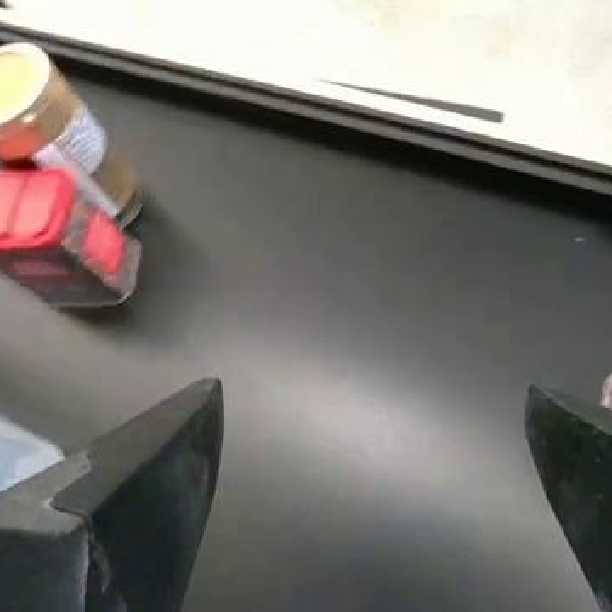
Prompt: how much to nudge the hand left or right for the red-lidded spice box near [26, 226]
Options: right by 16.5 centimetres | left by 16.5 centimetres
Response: left by 16.5 centimetres

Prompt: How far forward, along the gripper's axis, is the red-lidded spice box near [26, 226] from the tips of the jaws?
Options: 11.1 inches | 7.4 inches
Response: 7.4 inches

